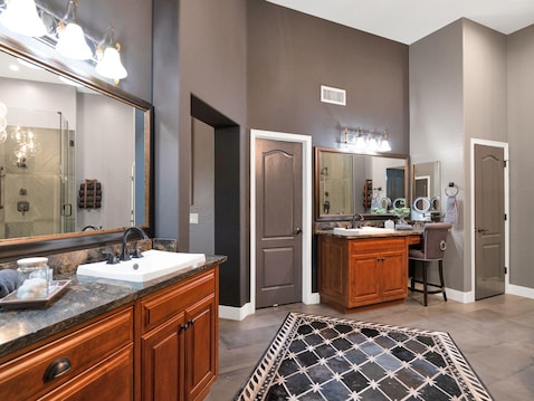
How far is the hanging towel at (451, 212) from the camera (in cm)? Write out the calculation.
Edges: (453, 196), (450, 223)
Physical span ≈ 35.8 cm
Span in pixels = √((453 − 450)² + (223 − 196)²) = 27 px
Focal length ≈ 310 px
Distance from the camera = focal length × physical span / span in pixels = 310 × 35.8 / 27 = 411.0 cm
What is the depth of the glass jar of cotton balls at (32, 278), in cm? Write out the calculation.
Edges: (34, 257), (34, 299)
Physical span ≈ 16.4 cm
Span in pixels = 299 − 257 = 42 px
Distance from the camera = focal length × physical span / span in pixels = 310 × 16.4 / 42 = 121.0 cm
